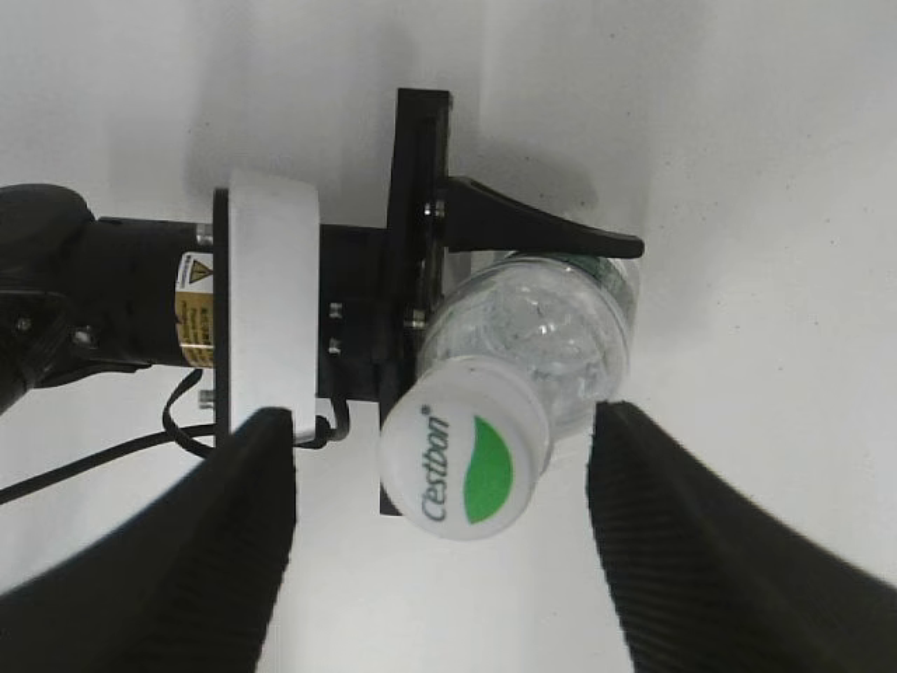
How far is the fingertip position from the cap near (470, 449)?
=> Approximately 20 mm
